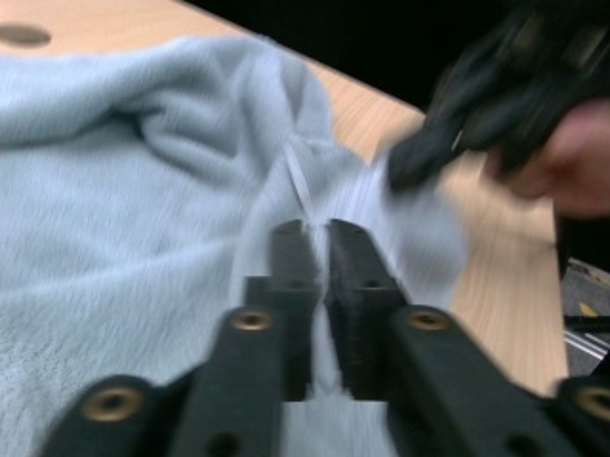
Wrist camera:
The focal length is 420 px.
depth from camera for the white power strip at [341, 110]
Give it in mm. White power strip not visible.
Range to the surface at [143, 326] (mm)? About 199 millimetres.
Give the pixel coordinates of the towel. [63, 210]
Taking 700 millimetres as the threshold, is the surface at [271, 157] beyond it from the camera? No.
